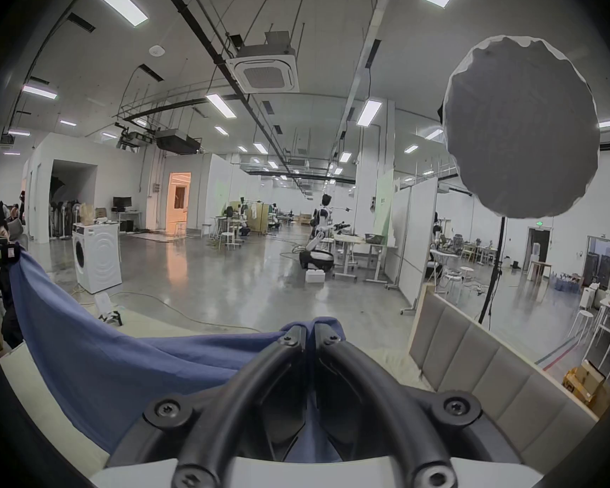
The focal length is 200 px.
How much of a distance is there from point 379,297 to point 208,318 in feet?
7.791

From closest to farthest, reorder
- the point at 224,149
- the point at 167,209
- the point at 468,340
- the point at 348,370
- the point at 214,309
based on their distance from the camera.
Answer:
the point at 348,370 < the point at 468,340 < the point at 214,309 < the point at 167,209 < the point at 224,149

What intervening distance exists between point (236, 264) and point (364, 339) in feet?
10.066

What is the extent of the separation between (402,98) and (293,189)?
184.95 inches

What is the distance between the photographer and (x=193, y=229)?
20.930 feet

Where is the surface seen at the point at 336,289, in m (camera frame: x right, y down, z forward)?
(0.500, 0.729, 3.140)

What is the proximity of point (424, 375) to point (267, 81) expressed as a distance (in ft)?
12.758

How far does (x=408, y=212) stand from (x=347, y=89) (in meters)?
4.095

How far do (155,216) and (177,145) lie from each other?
2.711 metres

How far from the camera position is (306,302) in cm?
260.7

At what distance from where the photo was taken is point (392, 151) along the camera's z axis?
17.058 ft

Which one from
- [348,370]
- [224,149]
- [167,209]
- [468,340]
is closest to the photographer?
[348,370]

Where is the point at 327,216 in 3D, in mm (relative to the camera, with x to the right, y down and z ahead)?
(437, -540, 3916)

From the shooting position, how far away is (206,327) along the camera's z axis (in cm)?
172.4

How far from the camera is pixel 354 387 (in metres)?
0.061

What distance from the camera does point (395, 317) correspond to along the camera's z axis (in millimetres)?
2209

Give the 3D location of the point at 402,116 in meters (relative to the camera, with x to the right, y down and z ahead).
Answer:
(3.090, -4.105, 5.086)

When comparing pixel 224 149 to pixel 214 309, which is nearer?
pixel 214 309

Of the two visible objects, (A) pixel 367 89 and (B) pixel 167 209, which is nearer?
(A) pixel 367 89

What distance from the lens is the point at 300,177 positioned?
6789 millimetres

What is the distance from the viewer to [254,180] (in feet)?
22.787

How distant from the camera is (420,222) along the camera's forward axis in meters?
2.483

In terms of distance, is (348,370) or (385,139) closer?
(348,370)
